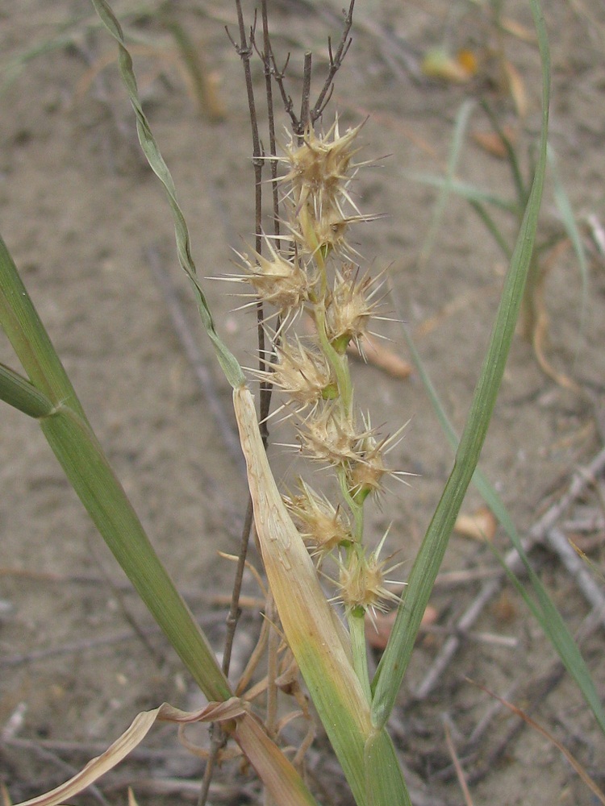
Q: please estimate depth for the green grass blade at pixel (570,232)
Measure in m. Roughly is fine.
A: Roughly 0.21 m.
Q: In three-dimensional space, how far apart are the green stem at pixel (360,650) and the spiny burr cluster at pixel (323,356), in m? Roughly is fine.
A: About 0.03 m.
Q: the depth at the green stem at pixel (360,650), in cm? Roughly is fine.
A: 13 cm or so.
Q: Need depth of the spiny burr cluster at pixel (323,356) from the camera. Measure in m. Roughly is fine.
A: It's about 0.13 m away.
